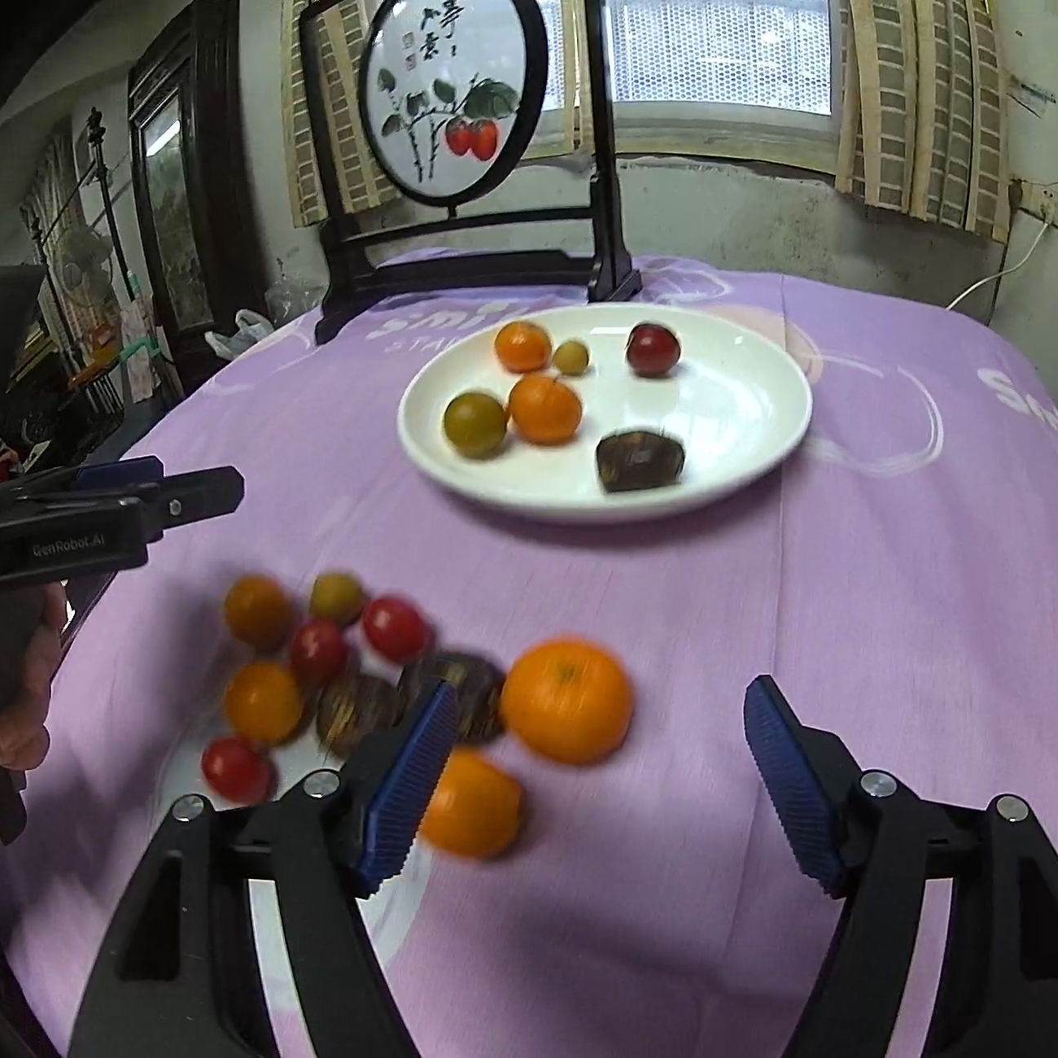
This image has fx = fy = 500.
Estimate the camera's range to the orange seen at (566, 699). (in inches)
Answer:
The orange seen at (566, 699) sits about 6.1 in away.
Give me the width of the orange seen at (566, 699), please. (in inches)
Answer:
About 1.7 in across.
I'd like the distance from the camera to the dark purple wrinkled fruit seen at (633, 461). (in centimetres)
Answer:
Maybe 24.0 cm.
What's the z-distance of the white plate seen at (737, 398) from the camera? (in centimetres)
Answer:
Approximately 31.5 cm.
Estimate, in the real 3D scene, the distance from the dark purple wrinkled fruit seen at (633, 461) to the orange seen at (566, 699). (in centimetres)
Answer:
I get 12.8 cm.
